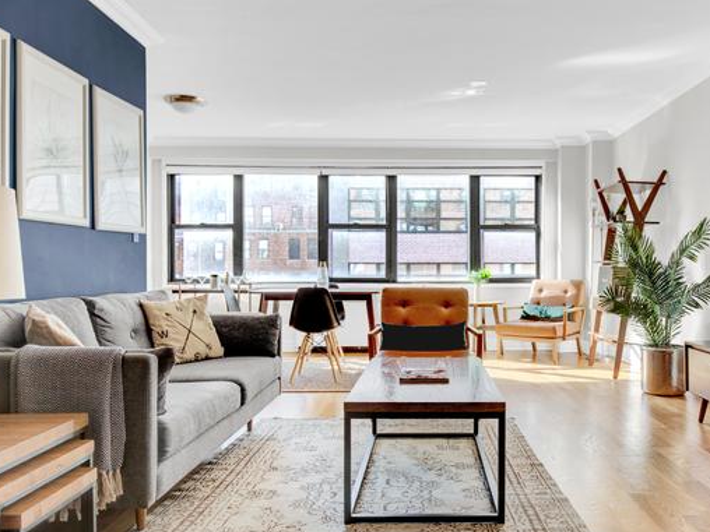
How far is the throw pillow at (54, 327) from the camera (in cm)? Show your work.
Endpoints: (26, 340), (80, 340)
True size ≈ 20.3 cm
Size in the image = 80 − 26 = 54 px
Focal length ≈ 670 px
Distance from the camera = focal length × true size ÷ size in the image = 670 × 20.3 ÷ 54 = 251.9 cm
